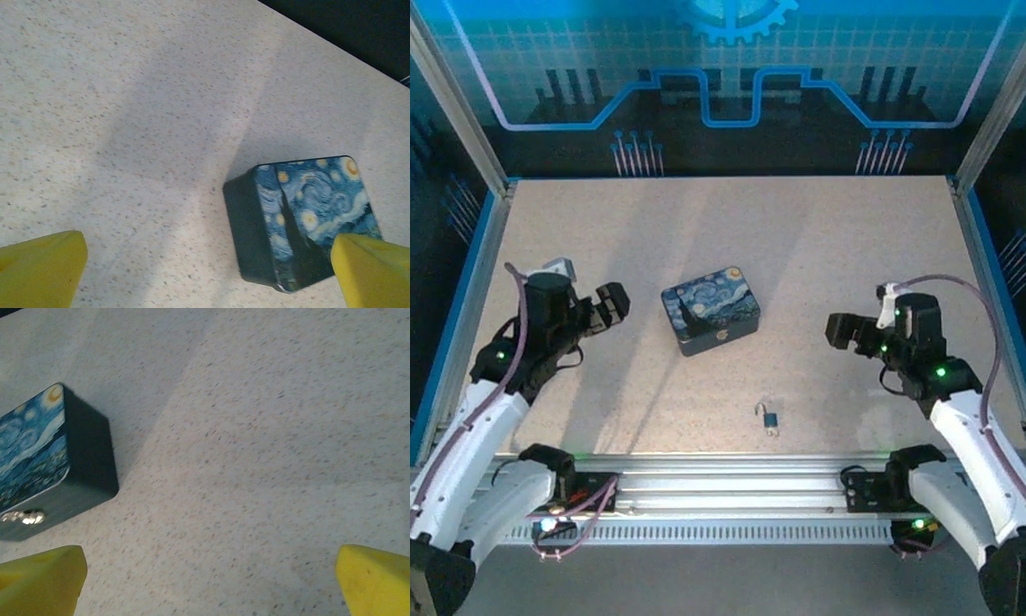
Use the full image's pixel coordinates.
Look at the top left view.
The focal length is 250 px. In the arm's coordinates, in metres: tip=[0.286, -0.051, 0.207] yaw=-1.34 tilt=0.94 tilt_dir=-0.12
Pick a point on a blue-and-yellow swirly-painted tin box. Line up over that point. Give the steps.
Blue-and-yellow swirly-painted tin box: pixel (307, 218)
Going straight down, the gripper lands at: (128, 250)
Offset right in the image: about 0.175 m
Offset up in the image: about 0.035 m
Image right, in the arm's axes = (cos(yaw), sin(yaw)) = (cos(-1.34), sin(-1.34)) = (0.229, -0.973)
Image up, in the arm's axes = (-sin(yaw), cos(yaw)) = (0.973, 0.229)
Move = offset right * image right + offset up * image up = 0.175 * (0.229, -0.973) + 0.035 * (0.973, 0.229) = (0.074, -0.162) m
New position = tip + move = (0.286, -0.051) + (0.074, -0.162) = (0.360, -0.213) m
Length of the move = sqrt(0.074^2 + (-0.162)^2) = 0.178 m
Lined up before moving (within 0.02 m)? 0.178 >= 0.02, so no
